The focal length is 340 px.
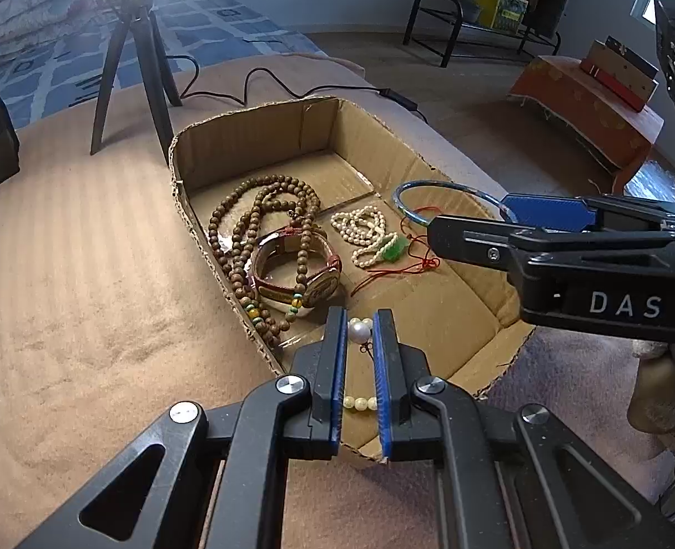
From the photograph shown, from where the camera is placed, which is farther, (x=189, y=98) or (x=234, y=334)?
(x=189, y=98)

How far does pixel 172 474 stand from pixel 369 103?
1.553 feet

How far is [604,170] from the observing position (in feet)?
3.749

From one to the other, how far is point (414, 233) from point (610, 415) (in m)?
0.247

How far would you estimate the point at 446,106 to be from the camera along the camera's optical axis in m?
1.172

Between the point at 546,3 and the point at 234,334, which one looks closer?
the point at 234,334

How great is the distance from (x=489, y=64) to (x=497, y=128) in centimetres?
95.8

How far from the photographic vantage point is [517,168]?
39.21 inches

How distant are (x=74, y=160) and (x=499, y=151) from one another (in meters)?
1.194

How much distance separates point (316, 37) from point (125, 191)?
1.637 m

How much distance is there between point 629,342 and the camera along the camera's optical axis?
0.254 metres

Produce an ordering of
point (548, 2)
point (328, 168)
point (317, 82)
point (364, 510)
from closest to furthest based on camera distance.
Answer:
1. point (364, 510)
2. point (328, 168)
3. point (317, 82)
4. point (548, 2)

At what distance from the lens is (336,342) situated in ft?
0.331

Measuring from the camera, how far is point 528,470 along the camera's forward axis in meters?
0.053

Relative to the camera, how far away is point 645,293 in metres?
0.060

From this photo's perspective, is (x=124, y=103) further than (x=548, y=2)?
No

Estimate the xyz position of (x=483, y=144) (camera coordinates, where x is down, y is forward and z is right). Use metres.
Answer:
(-0.446, 1.053, 0.511)

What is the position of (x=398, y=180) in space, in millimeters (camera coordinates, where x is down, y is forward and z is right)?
(-79, 279, 51)

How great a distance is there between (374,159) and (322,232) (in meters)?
0.095

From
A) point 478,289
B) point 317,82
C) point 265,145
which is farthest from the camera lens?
point 317,82

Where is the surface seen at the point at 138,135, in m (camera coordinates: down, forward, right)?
(-0.148, 0.316, -0.229)

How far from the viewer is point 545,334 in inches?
9.72

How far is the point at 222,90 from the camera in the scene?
15.15 inches
